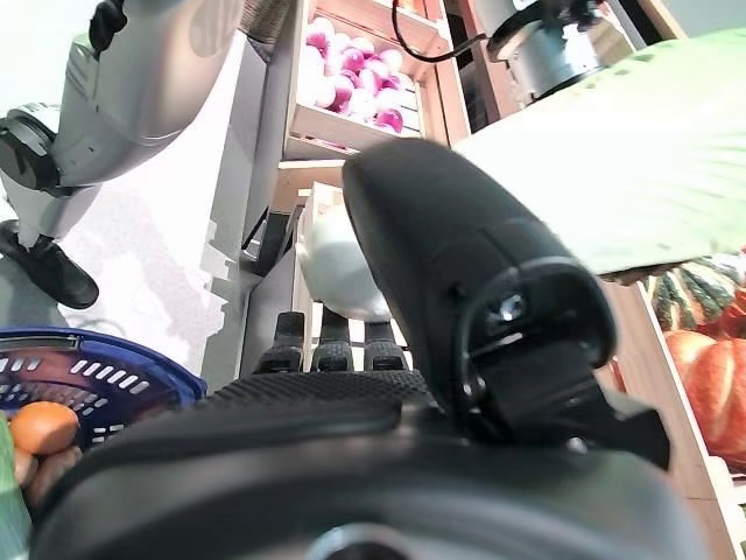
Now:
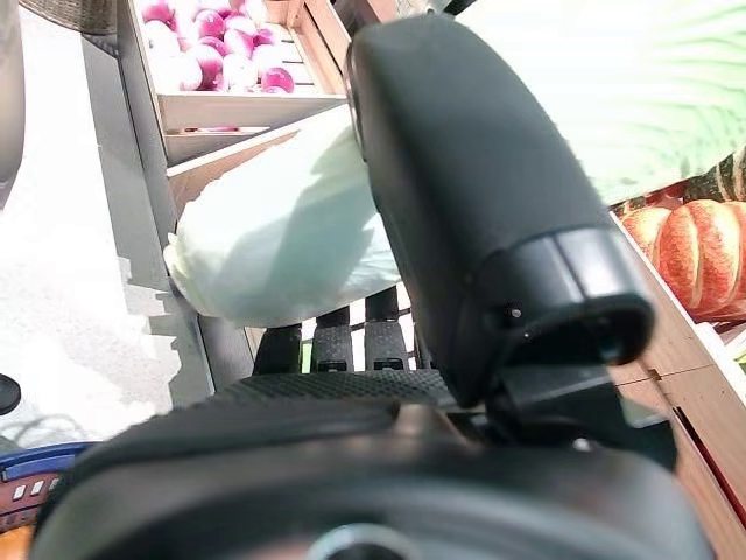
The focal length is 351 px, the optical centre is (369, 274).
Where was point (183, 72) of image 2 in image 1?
[320, 92]
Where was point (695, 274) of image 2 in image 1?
[721, 406]
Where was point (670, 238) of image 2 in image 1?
[707, 365]
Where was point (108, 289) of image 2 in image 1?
[192, 242]
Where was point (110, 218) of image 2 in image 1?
[215, 186]
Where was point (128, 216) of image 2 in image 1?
[229, 190]
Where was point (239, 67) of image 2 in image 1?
[364, 100]
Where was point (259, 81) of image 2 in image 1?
[375, 115]
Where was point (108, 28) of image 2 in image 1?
[269, 38]
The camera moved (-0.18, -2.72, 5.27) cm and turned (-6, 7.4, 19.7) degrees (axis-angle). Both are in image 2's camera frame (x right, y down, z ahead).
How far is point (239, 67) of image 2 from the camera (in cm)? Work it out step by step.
In image 1: (364, 100)
Lens distortion: small
With the camera's turn undone = (364, 100) rotated by (6, -7.4, -19.7) degrees = (247, 69)
Disparity in x = 247 - 239 = 8 px, too small to triangulate
Depth ≈ 69.8 cm
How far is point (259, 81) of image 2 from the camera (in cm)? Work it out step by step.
In image 1: (375, 115)
Lens distortion: small
With the camera's turn undone = (375, 115) rotated by (6, -7.4, -19.7) degrees = (265, 82)
Disparity in x = 265 - 259 = 6 px, too small to triangulate
Depth ≈ 74.1 cm
